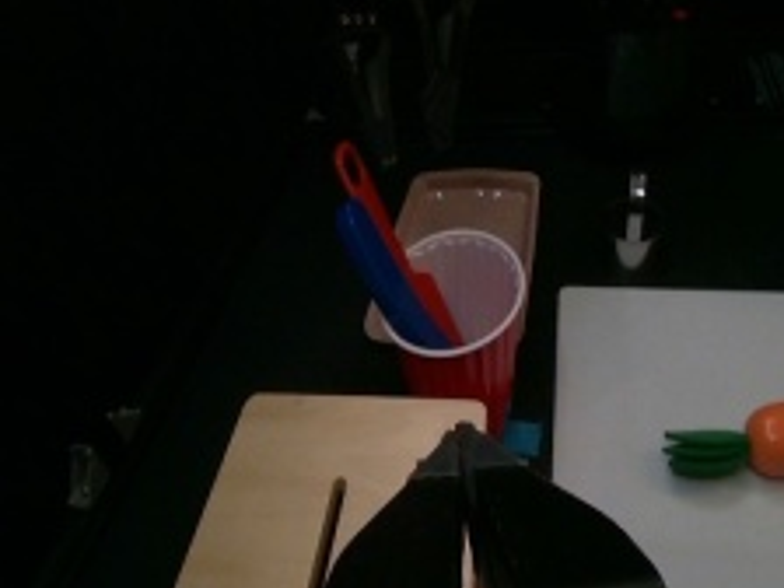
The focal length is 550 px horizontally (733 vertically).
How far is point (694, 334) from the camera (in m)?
0.45
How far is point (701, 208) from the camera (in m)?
0.54
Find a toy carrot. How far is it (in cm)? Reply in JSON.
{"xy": [778, 439], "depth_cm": 34.4}
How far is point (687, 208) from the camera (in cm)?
54.6
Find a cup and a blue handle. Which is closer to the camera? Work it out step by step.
Cup: at (481, 278), depth ≈ 41.3 cm
Blue handle: at (397, 299), depth ≈ 34.9 cm
Compare the depths: 34.9 < 41.3
Closer: blue handle
